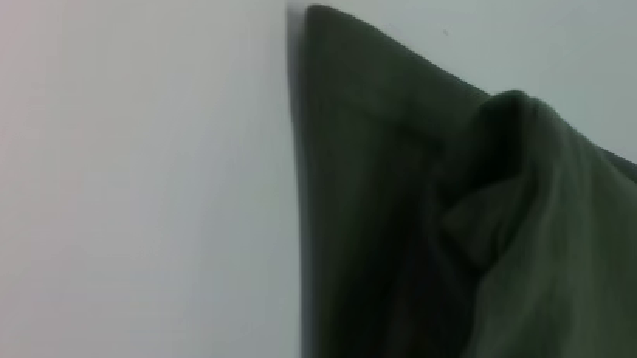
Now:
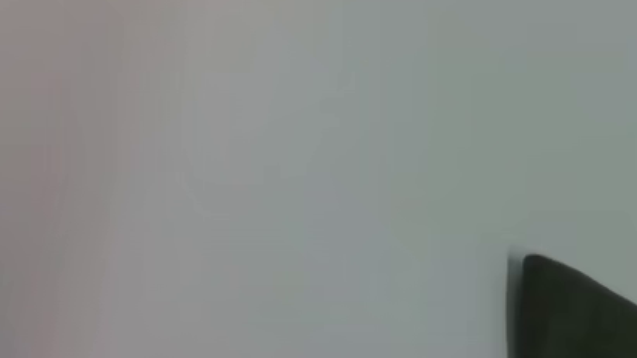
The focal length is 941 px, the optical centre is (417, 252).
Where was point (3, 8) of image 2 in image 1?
out of view
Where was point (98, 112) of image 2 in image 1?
out of view
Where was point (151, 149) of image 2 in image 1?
out of view
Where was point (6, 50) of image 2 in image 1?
out of view
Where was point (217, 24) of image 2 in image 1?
out of view
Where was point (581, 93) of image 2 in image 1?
out of view
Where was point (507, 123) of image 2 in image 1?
out of view
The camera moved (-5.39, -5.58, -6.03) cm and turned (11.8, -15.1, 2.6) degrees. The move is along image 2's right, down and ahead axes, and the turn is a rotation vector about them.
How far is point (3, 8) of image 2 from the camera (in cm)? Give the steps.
Same point in image 1: out of view, so can't triangulate
Depth ≈ 20.4 cm
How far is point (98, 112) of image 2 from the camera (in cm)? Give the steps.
Same point in image 1: out of view, so can't triangulate
Depth ≈ 20.6 cm
